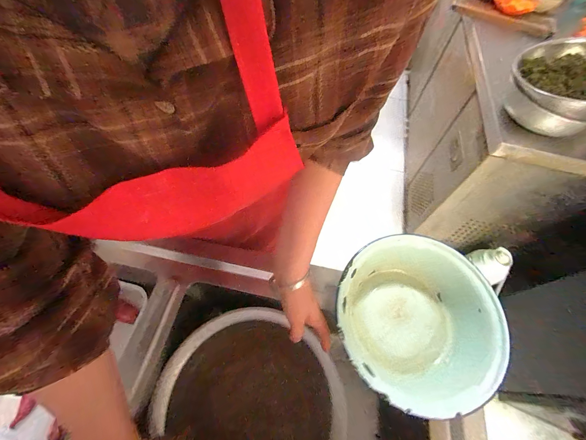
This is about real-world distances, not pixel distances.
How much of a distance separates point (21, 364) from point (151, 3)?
10.75 inches

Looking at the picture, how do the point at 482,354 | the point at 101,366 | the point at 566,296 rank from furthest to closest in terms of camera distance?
the point at 566,296
the point at 482,354
the point at 101,366

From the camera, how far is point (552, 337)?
3.179ft

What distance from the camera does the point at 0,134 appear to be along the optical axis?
129 mm

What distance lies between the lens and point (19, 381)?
200 mm

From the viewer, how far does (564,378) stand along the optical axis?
0.93m

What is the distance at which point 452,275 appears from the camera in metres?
0.41

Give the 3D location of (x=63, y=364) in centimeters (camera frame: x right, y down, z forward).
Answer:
(-20.1, 12.7, 22.4)

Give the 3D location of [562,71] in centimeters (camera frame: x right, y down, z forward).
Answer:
(73.0, -40.2, 69.2)

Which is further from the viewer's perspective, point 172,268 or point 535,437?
point 535,437

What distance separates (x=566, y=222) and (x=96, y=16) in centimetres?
121.5

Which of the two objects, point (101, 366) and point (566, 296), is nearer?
point (101, 366)

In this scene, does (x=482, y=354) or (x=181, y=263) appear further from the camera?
(x=181, y=263)

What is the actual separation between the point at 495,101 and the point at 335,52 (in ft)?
2.93

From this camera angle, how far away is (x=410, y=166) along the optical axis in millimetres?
1555

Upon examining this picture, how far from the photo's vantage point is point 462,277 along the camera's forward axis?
15.62 inches

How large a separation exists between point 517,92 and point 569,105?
11.7 cm

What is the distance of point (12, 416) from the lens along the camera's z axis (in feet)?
1.51

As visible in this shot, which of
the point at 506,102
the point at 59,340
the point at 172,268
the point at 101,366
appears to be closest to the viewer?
the point at 59,340

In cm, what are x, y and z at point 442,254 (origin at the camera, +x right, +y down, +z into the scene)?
(23.4, 5.4, 40.1)

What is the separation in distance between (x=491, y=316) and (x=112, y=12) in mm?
496

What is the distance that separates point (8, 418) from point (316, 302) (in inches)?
23.60

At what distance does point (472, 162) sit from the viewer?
2.831 ft
